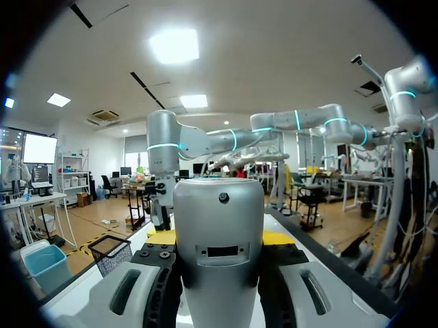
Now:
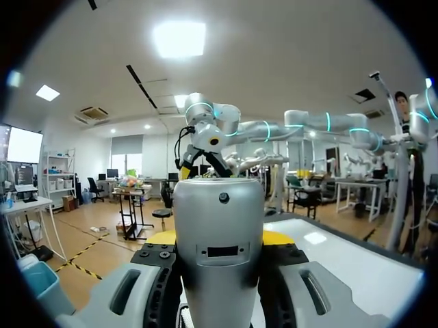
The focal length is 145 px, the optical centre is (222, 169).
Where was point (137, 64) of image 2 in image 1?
[139, 71]
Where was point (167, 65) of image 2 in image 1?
[167, 69]
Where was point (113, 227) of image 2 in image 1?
[123, 220]
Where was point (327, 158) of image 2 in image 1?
[338, 154]
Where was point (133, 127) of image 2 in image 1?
[144, 127]
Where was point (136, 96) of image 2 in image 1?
[143, 99]
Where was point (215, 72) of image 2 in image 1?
[214, 72]
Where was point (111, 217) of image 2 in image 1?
[123, 211]
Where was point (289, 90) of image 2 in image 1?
[291, 86]
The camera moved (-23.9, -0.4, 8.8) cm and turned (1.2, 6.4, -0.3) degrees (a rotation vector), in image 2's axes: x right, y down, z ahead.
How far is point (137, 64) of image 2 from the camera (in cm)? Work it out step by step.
In image 1: (139, 71)
Lens distortion: too large to triangulate
Depth ≈ 145.0 cm
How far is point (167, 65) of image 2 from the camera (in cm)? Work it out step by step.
In image 1: (167, 69)
Lens distortion: too large to triangulate
Depth ≈ 166.9 cm
